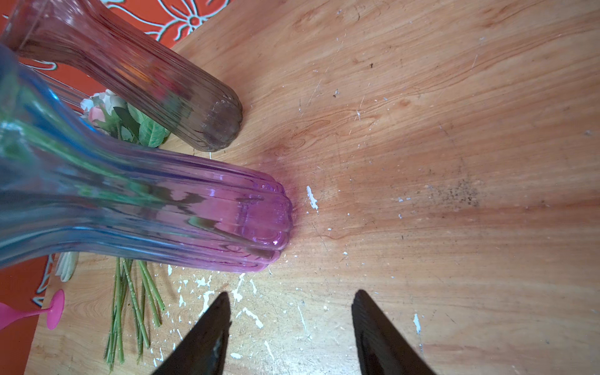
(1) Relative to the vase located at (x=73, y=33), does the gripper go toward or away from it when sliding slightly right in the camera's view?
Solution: away from
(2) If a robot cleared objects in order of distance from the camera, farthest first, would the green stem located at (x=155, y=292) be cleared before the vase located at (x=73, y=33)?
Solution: yes
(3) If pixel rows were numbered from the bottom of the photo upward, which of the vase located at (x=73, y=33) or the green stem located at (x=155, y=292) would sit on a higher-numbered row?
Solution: the vase
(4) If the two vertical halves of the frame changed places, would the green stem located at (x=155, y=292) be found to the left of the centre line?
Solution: no
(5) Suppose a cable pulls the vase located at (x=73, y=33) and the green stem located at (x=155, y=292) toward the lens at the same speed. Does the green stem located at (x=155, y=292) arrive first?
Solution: no
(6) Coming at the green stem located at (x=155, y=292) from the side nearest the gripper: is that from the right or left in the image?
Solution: right
